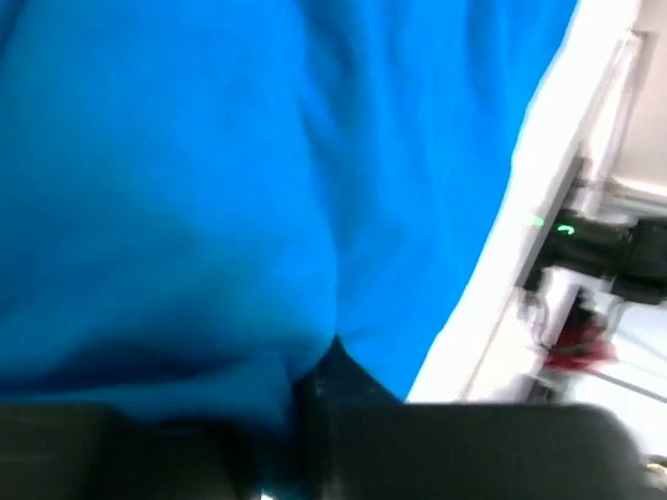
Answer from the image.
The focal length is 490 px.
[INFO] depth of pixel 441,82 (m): 0.170
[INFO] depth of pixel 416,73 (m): 0.152
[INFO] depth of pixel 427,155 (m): 0.161
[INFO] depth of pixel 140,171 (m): 0.084
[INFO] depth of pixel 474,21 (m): 0.180
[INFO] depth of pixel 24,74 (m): 0.073
